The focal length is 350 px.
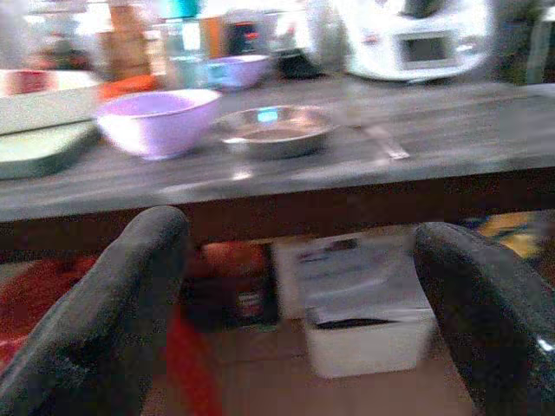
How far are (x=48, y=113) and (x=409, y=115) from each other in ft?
1.74

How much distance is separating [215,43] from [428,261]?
2.854 feet

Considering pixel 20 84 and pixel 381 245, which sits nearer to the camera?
pixel 20 84

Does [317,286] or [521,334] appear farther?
[317,286]

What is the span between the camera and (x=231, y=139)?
436mm

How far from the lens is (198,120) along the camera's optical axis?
0.39m

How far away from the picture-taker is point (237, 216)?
375 mm

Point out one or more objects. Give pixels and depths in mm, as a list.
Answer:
- dish (276,130): 481 mm
- bowl (159,120): 369 mm

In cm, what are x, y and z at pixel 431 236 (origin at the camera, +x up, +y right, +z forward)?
(-0.8, 4.1, 9.5)

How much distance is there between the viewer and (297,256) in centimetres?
98.3

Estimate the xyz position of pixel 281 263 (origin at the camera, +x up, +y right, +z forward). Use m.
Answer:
(-0.156, 0.002, 0.995)

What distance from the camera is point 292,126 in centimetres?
48.6

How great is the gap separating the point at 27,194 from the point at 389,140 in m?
0.42

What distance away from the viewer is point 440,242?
0.09m

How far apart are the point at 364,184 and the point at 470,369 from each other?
0.30m

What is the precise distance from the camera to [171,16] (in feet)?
2.07

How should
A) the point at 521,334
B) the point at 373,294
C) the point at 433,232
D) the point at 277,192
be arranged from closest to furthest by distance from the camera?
the point at 521,334
the point at 433,232
the point at 277,192
the point at 373,294

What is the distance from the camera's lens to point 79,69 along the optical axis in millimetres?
775
